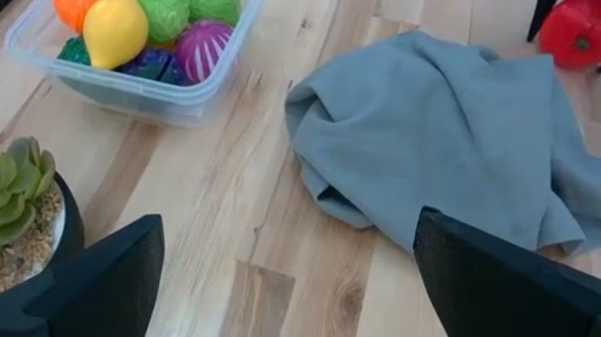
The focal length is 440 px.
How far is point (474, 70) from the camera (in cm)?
28.5
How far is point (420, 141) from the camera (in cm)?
28.5
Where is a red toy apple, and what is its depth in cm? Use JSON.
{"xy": [585, 30], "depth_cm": 33.2}
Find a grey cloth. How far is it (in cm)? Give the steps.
Pixel: (434, 125)
Edge pixels: (291, 139), (582, 143)
Apparent span = √((582 − 291)² + (143 − 139)²) = 291 px
Actual span ≈ 19.0 cm
Distance from the camera = focal length × actual span ÷ apparent span = 440 × 19.0 ÷ 291 = 28.7 cm
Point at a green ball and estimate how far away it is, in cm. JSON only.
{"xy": [217, 6], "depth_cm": 35.8}
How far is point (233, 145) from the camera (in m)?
0.34
